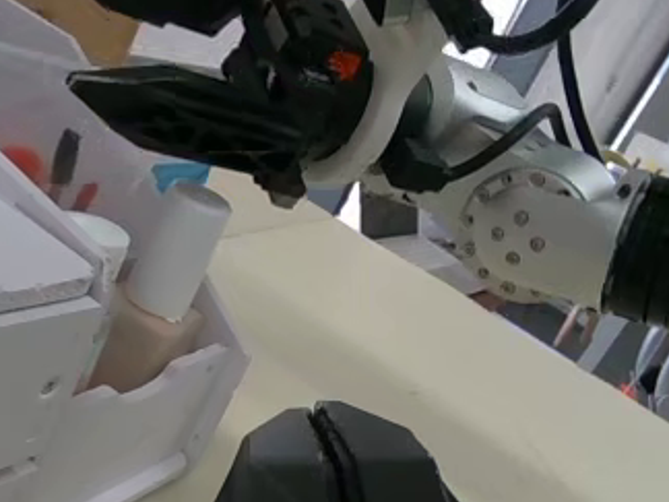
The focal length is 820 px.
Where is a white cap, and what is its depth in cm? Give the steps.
Pixel: (166, 277)
Edges: (150, 313), (204, 188)
Span in pixels = √((204 − 150)² + (313 − 188)²) = 136 px
True span ≈ 4.8 cm
Distance = focal length × true span ÷ span in pixels = 820 × 4.8 ÷ 136 = 28.9 cm
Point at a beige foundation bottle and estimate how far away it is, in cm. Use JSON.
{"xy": [155, 323], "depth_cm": 29.1}
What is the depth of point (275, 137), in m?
0.287
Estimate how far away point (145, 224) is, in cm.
28.1
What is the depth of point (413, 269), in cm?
75.2
